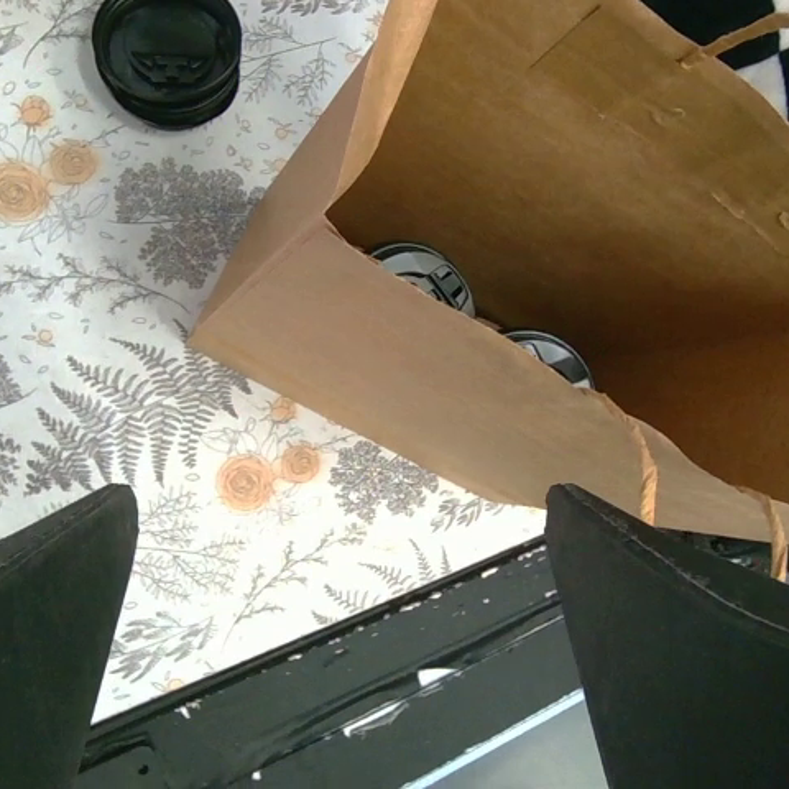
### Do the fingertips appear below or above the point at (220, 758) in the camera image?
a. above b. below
a.

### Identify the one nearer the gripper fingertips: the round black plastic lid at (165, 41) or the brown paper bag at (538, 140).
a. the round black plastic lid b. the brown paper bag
b.

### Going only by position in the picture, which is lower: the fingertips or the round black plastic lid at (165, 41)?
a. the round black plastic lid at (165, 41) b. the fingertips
b.

